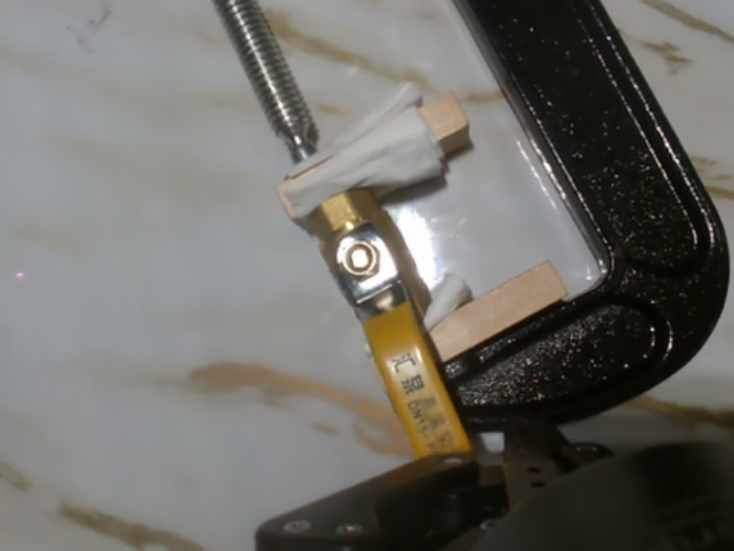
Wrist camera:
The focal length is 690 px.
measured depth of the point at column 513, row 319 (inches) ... 9
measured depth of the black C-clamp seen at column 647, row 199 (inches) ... 10
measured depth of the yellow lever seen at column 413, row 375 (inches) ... 8
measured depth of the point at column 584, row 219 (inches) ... 10
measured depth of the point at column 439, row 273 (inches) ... 11
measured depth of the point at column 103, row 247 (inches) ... 12
